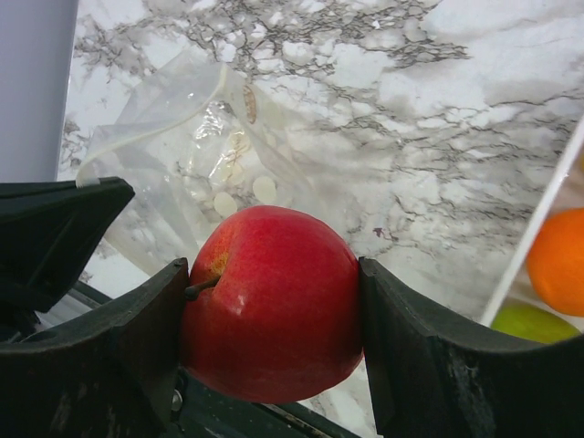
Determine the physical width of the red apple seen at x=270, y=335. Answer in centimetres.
5.8 centimetres
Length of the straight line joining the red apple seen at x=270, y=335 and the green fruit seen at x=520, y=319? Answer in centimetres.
22.4 centimetres
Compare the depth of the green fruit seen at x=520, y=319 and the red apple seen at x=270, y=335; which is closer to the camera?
the red apple
